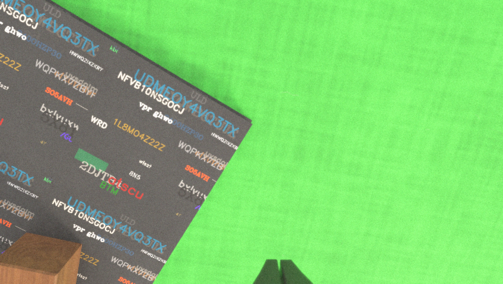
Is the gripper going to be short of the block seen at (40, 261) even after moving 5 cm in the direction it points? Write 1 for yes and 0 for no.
1
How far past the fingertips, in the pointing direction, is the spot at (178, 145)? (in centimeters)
Estimated 9.9 cm.
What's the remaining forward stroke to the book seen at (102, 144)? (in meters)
About 0.098 m, forward only.
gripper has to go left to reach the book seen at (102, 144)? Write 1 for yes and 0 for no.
1
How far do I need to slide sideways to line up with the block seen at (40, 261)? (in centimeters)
12.6 cm left, roughly.
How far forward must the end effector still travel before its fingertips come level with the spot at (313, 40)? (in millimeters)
110 mm more.
